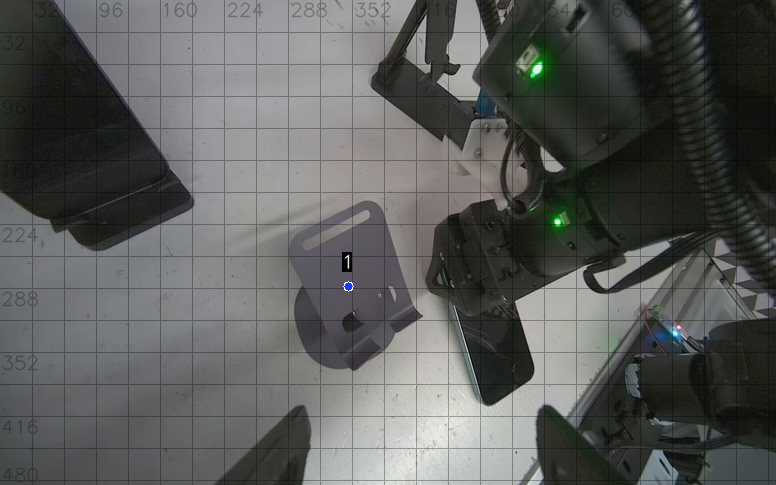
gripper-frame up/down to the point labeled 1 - Up by 4 mm.
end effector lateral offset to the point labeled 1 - Left by 39 mm.
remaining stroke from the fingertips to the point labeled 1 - 79 mm.
